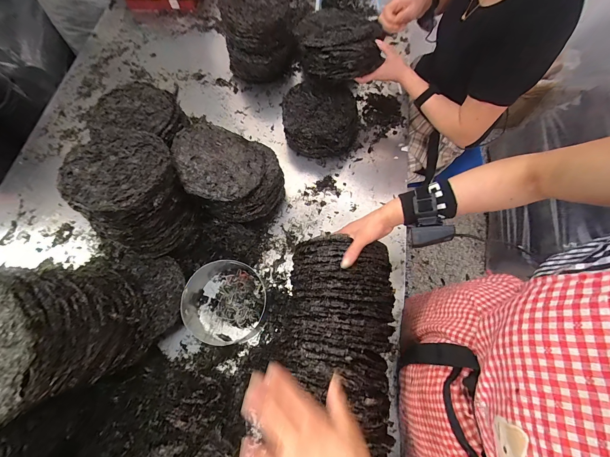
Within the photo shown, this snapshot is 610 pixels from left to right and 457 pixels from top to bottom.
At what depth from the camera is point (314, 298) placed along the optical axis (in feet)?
1.621

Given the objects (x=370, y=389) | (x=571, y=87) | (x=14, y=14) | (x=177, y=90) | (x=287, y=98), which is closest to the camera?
(x=370, y=389)

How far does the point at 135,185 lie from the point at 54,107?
29.70 inches

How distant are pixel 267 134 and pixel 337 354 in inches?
26.77

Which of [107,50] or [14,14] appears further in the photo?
[14,14]

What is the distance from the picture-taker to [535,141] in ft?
5.075

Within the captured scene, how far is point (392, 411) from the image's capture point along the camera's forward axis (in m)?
0.603

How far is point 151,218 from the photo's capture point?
0.584 m

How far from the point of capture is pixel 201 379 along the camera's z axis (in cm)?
62.3

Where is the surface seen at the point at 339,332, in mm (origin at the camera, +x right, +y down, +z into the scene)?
(56, 169, 458)

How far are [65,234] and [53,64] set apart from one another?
1.144 meters

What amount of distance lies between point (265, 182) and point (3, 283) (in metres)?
0.457

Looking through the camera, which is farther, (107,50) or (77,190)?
(107,50)

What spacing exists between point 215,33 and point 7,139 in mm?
802

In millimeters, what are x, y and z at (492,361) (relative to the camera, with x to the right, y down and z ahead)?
(172, 122, 257)

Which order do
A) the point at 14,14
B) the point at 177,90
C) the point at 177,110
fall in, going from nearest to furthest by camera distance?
1. the point at 177,110
2. the point at 177,90
3. the point at 14,14

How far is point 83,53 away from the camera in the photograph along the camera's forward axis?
1059 millimetres

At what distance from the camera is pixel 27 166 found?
86.9 centimetres

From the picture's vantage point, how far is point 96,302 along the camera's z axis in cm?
48.3

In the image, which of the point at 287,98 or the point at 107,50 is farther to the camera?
the point at 107,50

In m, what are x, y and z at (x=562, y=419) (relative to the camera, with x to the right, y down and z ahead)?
(0.174, 0.129, 0.190)

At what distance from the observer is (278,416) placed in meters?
0.341

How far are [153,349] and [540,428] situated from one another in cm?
71.4
